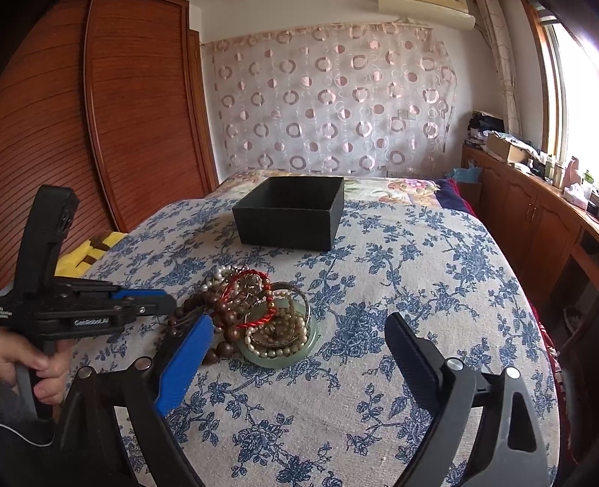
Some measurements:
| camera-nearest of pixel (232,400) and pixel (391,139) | pixel (232,400) |
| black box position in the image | (291,217) |
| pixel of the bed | (376,376) |
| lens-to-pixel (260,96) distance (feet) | 6.1 |
